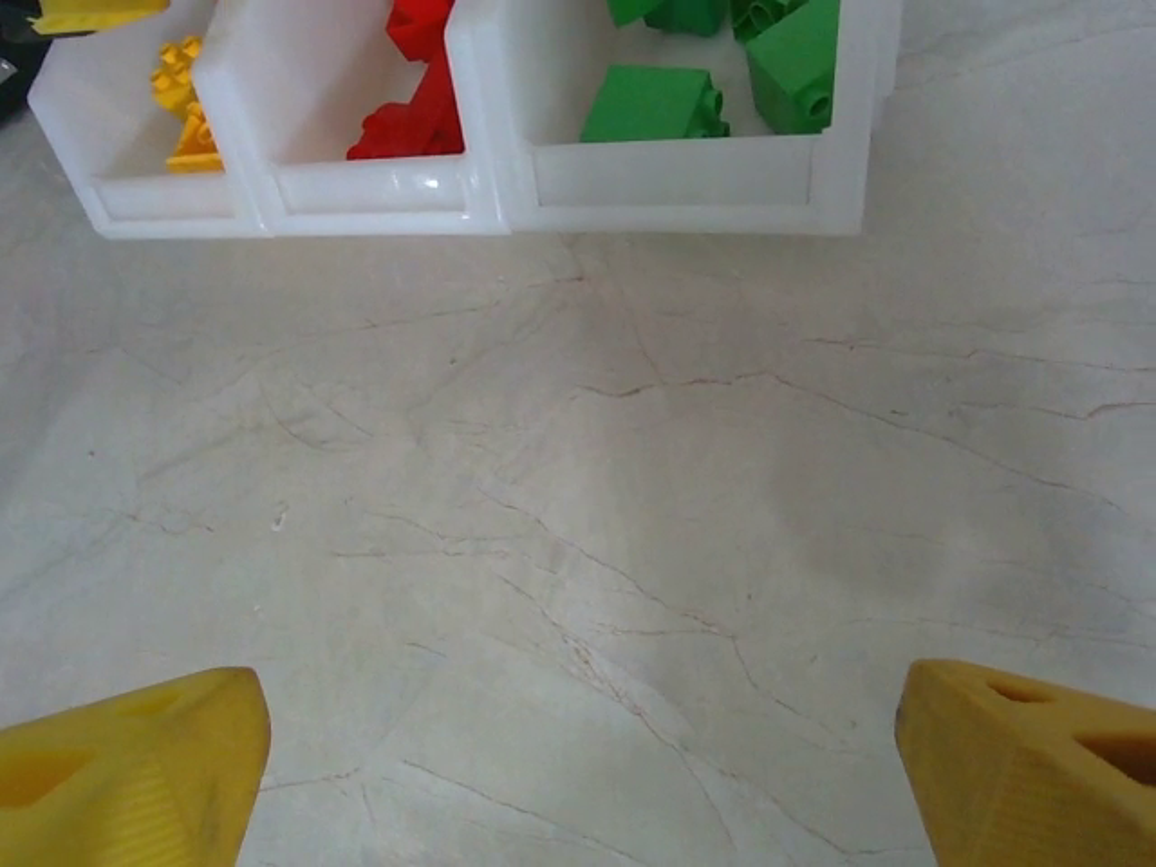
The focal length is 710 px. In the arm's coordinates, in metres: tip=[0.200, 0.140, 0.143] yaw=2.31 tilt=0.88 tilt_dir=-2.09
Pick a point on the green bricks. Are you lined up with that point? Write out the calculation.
Green bricks: at (654, 105)
Going straight down, the gripper lands at: (738, 702)
Gap right in the picture ~ -0.004 m
Gap up in the picture ~ 0.192 m
Picture right, in the arm's axes = (cos(yaw), sin(yaw)) = (cos(2.31), sin(2.31)) = (-0.674, 0.739)
Picture up, in the arm's axes = (-sin(yaw), cos(yaw)) = (-0.739, -0.674)
Move = gap right * picture right + gap up * picture up = -0.004 * (-0.674, 0.739) + 0.192 * (-0.739, -0.674) = (-0.139, -0.132) m
Goal = tip + move = (0.200, 0.140) + (-0.139, -0.132) = (0.061, 0.008) m
Length of the move = sqrt((-0.139)**2 + (-0.132)**2) = 0.192 m
Lined up (within 0.02 m)? 0.192 >= 0.02, so no
